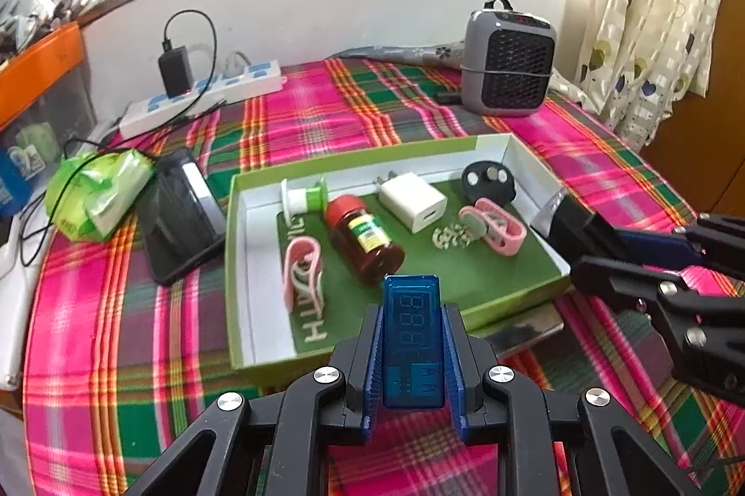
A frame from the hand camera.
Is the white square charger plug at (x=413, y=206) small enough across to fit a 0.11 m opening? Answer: yes
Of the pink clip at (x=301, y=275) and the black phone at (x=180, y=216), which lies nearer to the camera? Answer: the pink clip
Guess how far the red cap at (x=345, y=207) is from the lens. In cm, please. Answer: ~20.0 cm
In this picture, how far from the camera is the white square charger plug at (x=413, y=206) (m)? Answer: ~0.218 m
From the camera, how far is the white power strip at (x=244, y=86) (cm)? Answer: ~35.4 cm
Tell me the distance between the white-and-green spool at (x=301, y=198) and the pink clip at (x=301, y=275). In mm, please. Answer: ~58 mm
